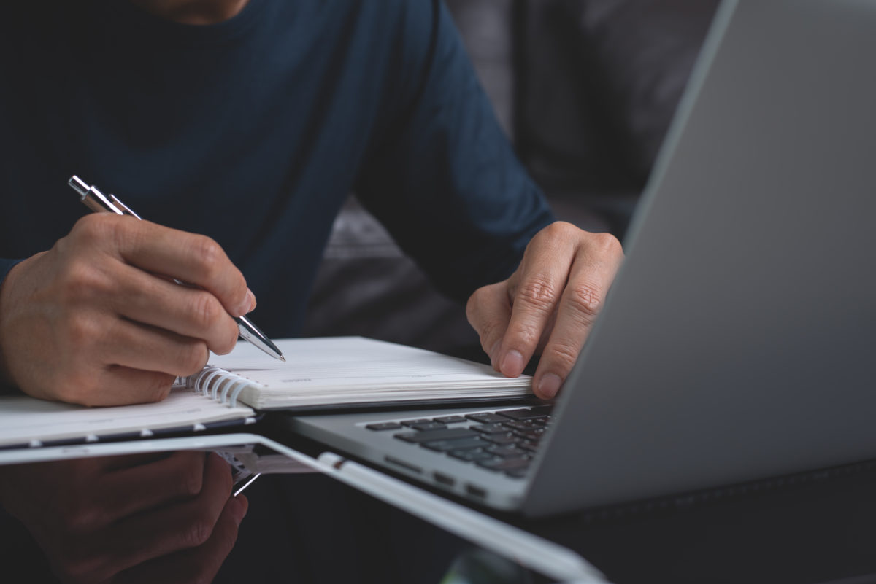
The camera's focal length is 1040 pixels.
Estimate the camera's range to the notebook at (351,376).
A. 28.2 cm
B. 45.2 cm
B.
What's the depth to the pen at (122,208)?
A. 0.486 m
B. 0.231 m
A.
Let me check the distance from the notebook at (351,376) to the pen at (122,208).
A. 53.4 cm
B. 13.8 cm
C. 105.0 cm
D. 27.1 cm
B.
